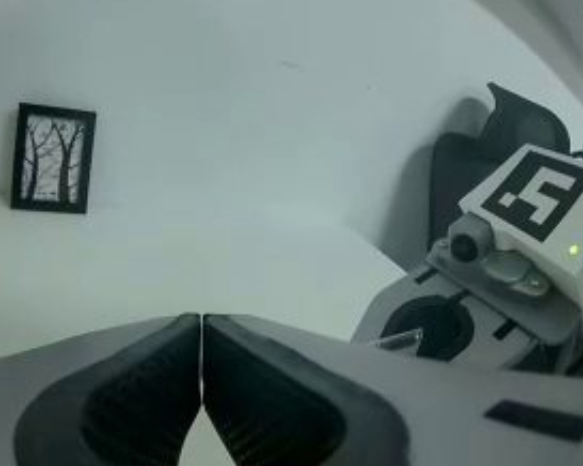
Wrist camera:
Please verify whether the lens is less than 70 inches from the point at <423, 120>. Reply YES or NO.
YES
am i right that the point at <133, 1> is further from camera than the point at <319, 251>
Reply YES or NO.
NO
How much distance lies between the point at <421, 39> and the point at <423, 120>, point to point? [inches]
6.8 inches
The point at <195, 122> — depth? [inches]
17.8 inches
